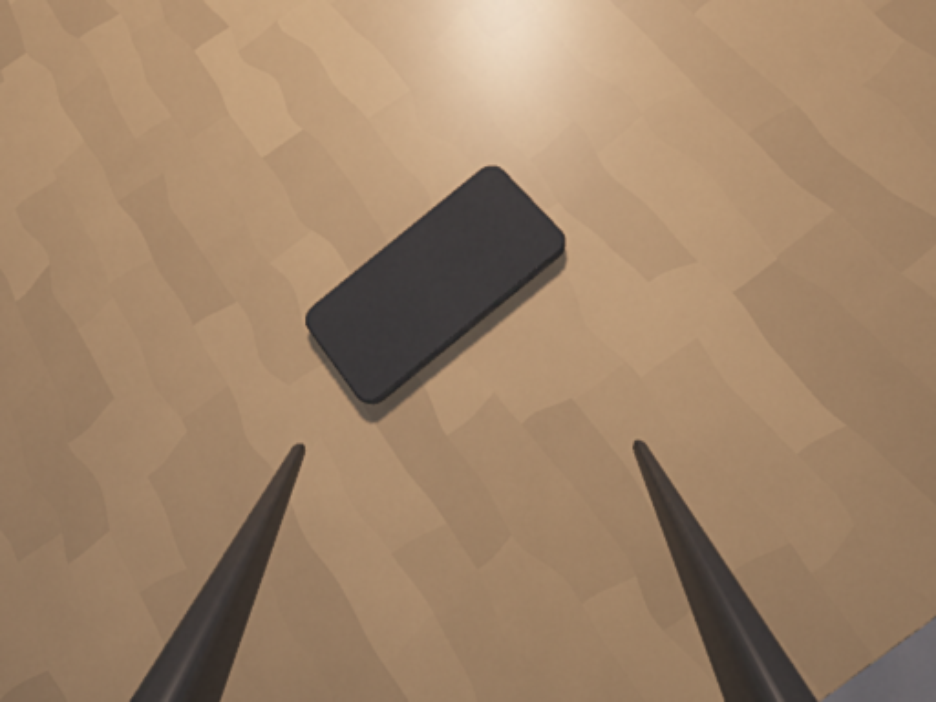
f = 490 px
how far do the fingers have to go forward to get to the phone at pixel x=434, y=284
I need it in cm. That'd be 15.2 cm.
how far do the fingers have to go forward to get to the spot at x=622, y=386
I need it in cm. That'd be 10.5 cm.
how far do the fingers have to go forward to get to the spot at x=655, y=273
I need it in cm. That'd be 14.6 cm.
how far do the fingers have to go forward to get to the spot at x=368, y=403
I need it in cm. That'd be 11.1 cm.
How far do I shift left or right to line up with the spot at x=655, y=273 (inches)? I'd say 4.0 in to the right.
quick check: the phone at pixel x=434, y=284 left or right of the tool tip Looks like left.
